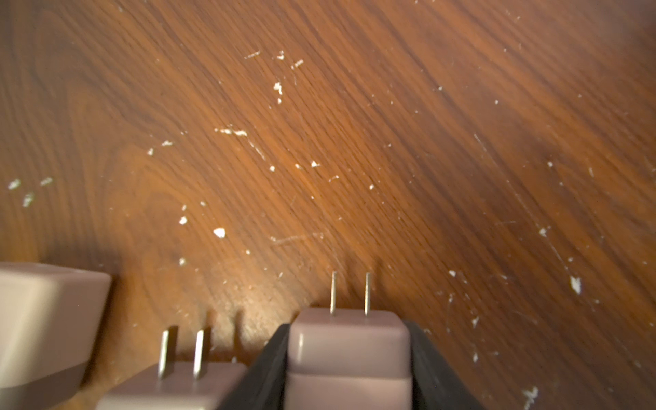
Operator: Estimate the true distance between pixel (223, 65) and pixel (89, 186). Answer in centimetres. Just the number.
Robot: 8.8
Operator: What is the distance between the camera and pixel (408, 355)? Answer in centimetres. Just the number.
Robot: 7.5
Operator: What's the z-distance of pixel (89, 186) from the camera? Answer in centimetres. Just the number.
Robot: 11.2
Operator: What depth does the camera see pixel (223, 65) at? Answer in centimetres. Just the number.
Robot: 12.7
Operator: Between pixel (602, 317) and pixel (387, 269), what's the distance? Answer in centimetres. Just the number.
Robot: 9.5
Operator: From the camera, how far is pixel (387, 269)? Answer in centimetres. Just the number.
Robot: 10.4
